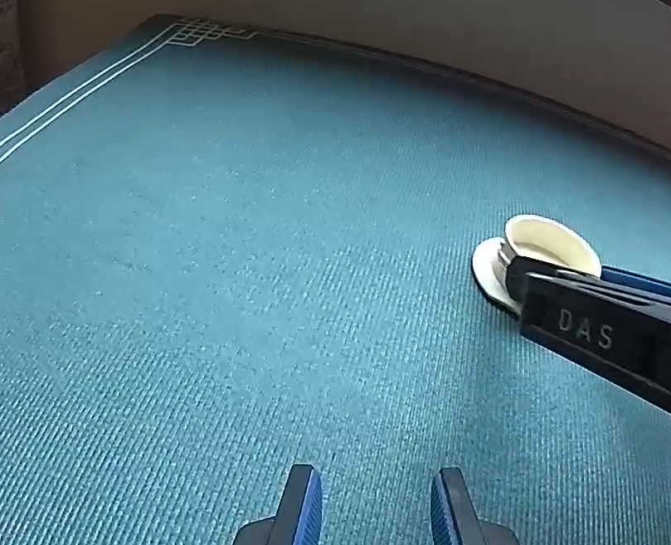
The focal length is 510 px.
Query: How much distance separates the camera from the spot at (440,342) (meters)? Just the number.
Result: 0.198
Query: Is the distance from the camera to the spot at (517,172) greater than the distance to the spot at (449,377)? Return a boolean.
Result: true
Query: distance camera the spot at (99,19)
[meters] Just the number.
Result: 0.488
